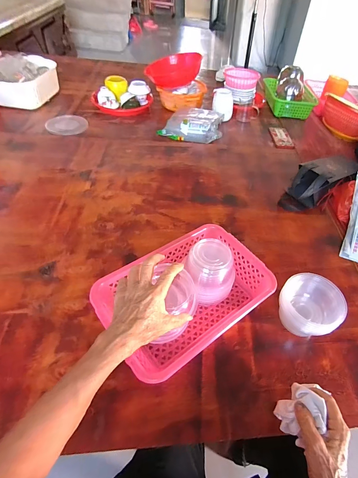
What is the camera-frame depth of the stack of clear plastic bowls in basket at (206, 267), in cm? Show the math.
Edge pixels: (209, 238), (209, 305)
Real span parallel to the image plane ~ 14.1 cm
Span in the image = 305 - 238 = 67 px
Focal length ~ 250 px
Depth = focal length * real span / span in the image = 250 * 14.1 / 67 = 52.6 cm
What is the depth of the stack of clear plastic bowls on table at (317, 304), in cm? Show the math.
Edge pixels: (278, 304), (347, 305)
Real span parallel to the image plane ~ 13.8 cm
Span in the image = sqrt((347 - 278)**2 + (305 - 304)**2) = 69 px
Depth = focal length * real span / span in the image = 250 * 13.8 / 69 = 50.0 cm
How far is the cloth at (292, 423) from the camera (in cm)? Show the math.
Edge pixels: (287, 399), (323, 435)
Real span parallel to the image plane ~ 7.8 cm
Span in the image = sqrt((323 - 287)**2 + (435 - 399)**2) = 51 px
Depth = focal length * real span / span in the image = 250 * 7.8 / 51 = 38.2 cm
